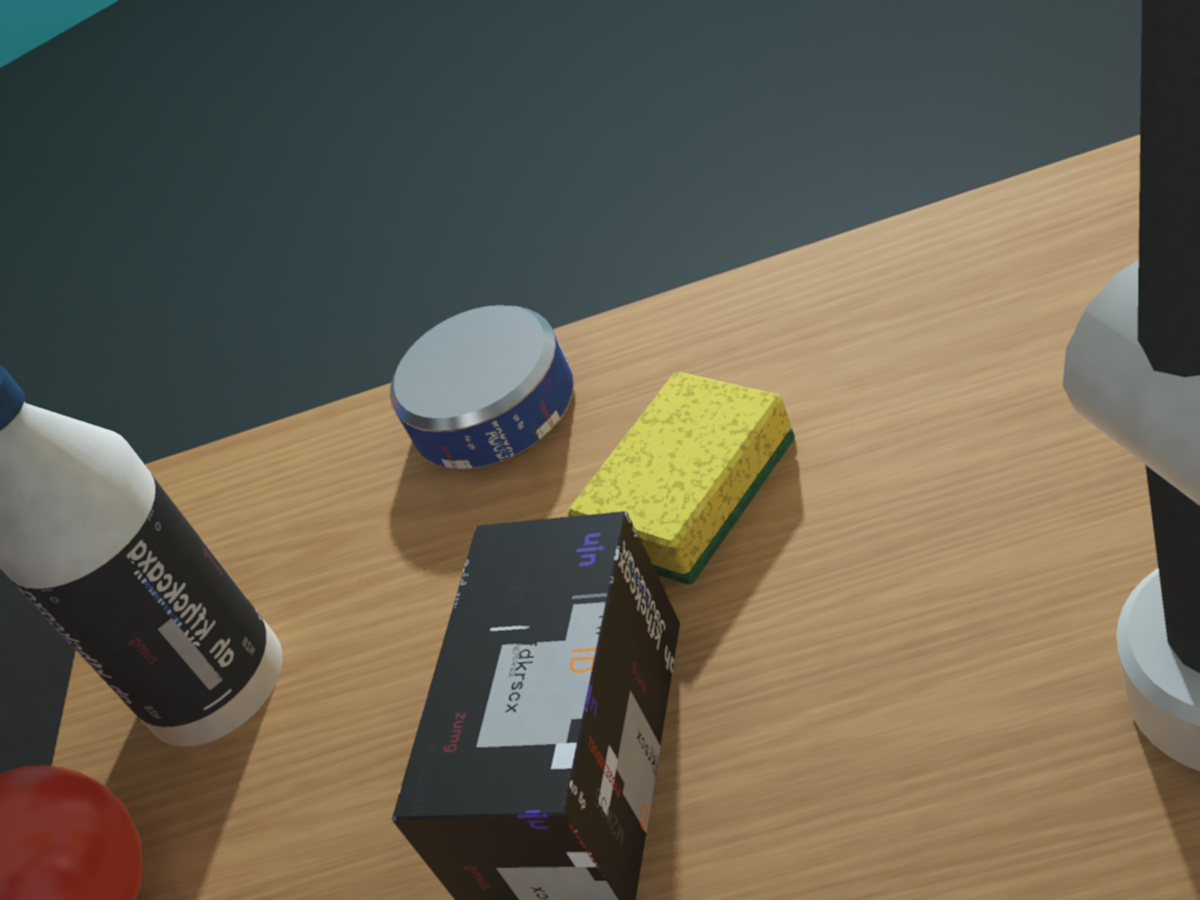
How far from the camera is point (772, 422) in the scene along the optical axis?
2.120 feet

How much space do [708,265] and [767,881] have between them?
1545 mm

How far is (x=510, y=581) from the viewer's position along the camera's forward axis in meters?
0.560

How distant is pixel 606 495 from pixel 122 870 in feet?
0.786

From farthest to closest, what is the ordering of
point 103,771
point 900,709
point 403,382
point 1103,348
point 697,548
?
point 403,382
point 103,771
point 697,548
point 900,709
point 1103,348

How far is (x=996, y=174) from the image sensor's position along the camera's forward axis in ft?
6.391

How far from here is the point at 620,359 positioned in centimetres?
74.3

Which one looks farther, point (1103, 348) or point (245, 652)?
point (245, 652)

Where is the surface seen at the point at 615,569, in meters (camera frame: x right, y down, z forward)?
(0.006, 0.043, 0.548)

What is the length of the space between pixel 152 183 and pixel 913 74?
1.362 m

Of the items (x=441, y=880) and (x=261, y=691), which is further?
(x=261, y=691)

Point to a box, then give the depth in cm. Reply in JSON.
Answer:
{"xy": [544, 715], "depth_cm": 51.1}

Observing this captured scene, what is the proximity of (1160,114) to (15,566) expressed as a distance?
1.427 ft

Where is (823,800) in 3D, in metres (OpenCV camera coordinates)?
(0.079, 0.124, 0.536)

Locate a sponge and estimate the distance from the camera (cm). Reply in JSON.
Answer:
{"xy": [690, 469], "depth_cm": 63.4}

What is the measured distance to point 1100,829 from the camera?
49.5 cm

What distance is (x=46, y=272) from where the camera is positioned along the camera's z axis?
102.70 inches

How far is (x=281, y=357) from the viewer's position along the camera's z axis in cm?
219.3

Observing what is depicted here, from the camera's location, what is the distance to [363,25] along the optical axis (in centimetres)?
288.0
